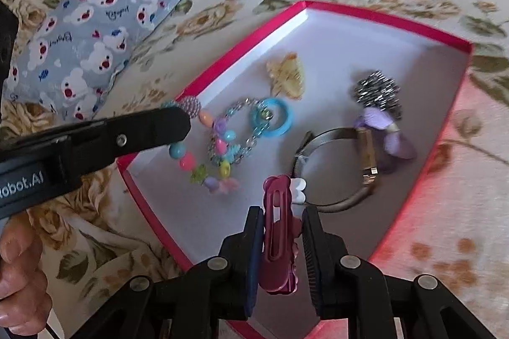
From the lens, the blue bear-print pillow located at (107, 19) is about 42 cm away.
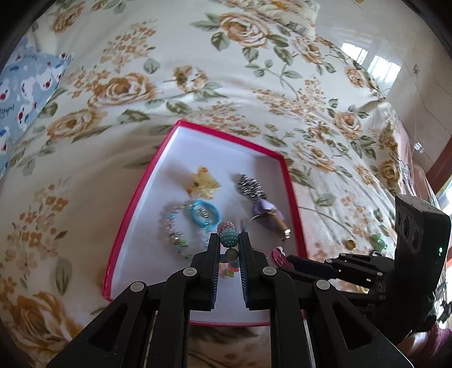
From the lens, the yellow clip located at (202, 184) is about 22 cm away.
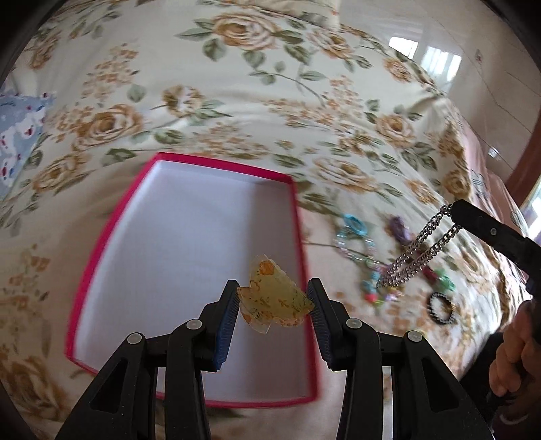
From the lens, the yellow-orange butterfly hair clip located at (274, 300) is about 11 cm away.
